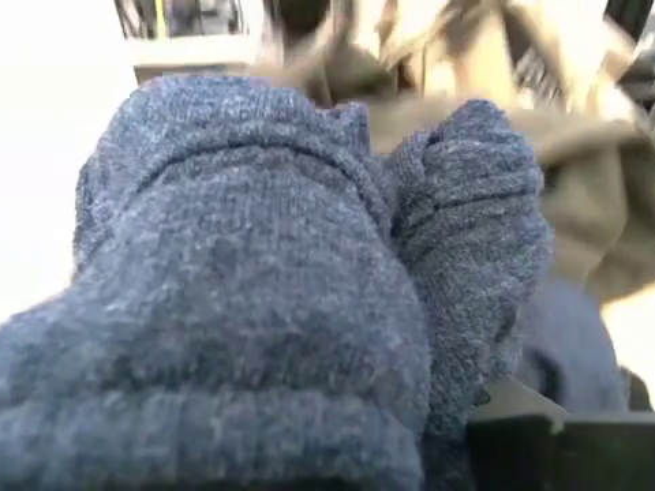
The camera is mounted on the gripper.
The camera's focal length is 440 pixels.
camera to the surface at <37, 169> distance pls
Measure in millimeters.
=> 261
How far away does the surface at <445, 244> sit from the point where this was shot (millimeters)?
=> 83
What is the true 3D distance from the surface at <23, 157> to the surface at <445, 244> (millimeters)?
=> 260
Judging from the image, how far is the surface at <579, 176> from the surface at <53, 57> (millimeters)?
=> 319
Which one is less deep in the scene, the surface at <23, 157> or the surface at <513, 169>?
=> surface at <513, 169>
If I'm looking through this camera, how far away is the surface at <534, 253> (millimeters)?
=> 83
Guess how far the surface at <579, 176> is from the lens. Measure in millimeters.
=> 250
